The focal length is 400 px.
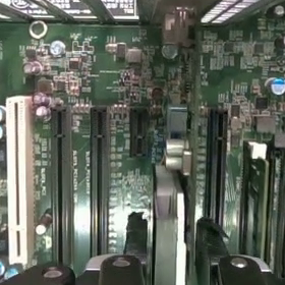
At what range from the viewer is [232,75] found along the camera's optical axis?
20.8cm

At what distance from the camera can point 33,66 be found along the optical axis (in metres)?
0.20

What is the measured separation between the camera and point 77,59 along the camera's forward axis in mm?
208

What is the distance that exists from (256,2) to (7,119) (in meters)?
0.13

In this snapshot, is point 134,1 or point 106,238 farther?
point 106,238

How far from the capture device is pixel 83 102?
0.21 metres

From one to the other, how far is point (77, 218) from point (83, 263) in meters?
0.03

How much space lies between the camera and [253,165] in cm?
20.2

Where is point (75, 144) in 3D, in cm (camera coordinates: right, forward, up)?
(-3.5, 21.5, -0.1)

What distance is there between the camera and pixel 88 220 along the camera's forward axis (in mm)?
222

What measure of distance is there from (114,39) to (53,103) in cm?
4.6

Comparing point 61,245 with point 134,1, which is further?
point 61,245

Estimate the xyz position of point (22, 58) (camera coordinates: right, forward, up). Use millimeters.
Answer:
(-62, 208, 44)

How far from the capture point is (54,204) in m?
0.22

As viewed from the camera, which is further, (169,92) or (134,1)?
(169,92)

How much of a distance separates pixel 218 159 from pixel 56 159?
8.6cm

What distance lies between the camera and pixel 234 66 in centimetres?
20.7
